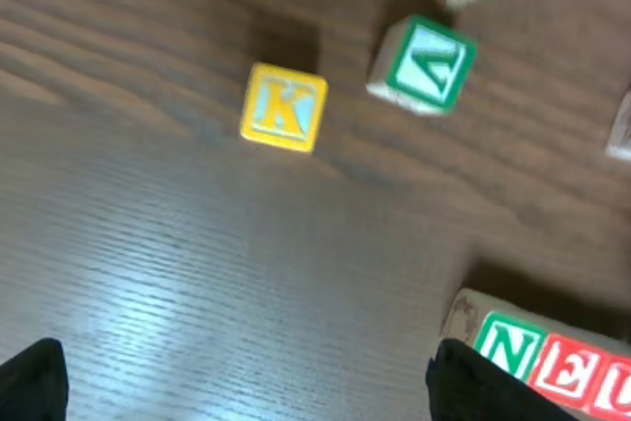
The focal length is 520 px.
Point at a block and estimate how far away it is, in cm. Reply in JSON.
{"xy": [283, 106], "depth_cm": 20.8}
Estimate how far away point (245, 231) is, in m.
0.25
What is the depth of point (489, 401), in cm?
7.4
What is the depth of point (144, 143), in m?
0.24
